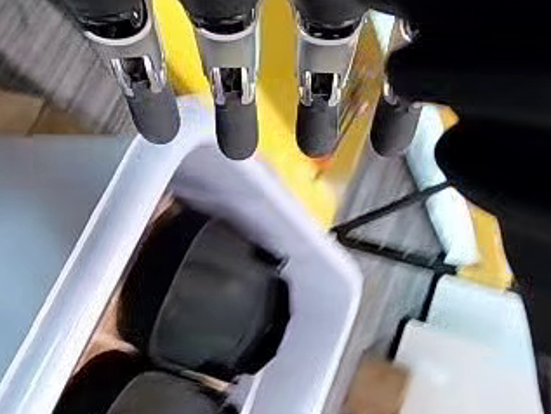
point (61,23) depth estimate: 27.8 inches.
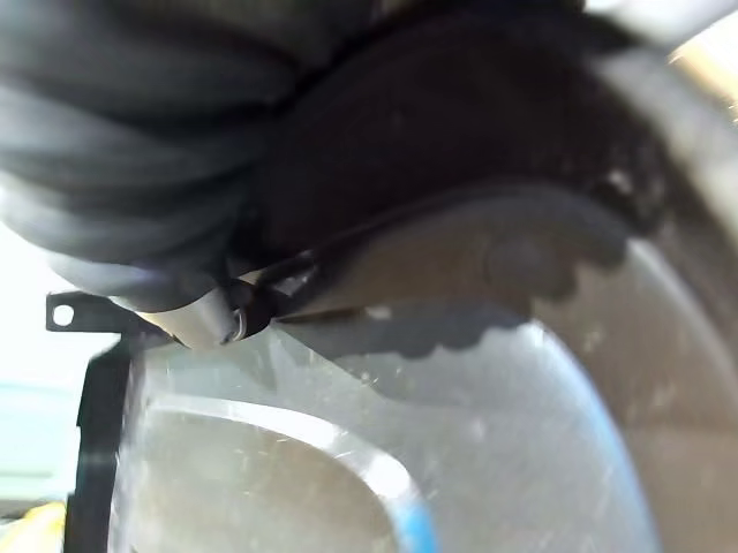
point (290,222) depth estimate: 3.8 inches.
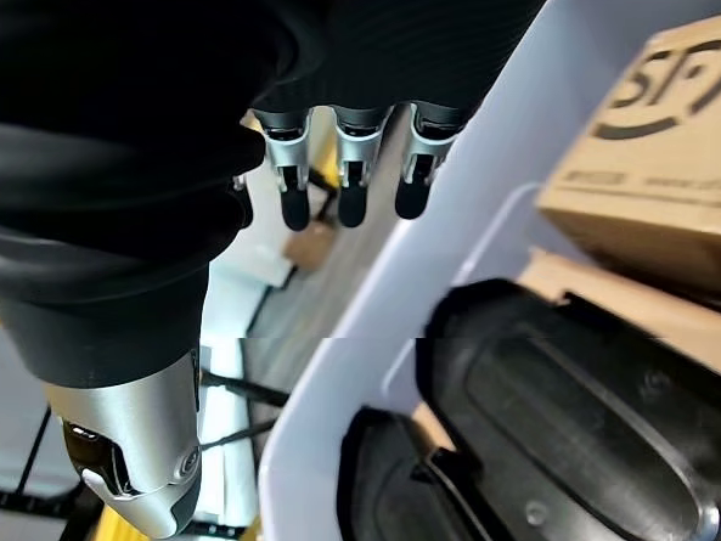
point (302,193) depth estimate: 7.2 inches.
